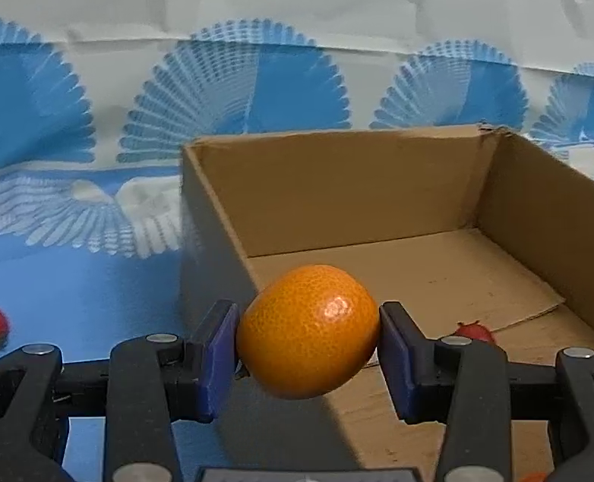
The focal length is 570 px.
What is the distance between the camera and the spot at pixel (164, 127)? 58.0 cm.
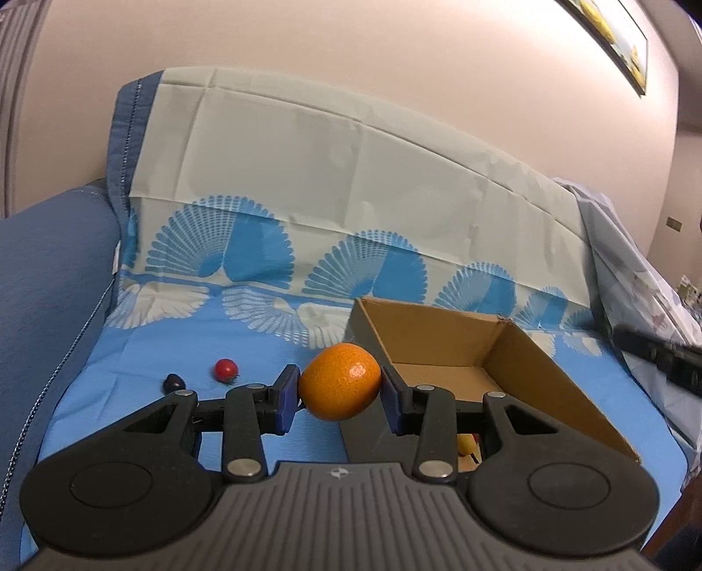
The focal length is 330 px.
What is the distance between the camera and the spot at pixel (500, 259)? 76.3 cm.
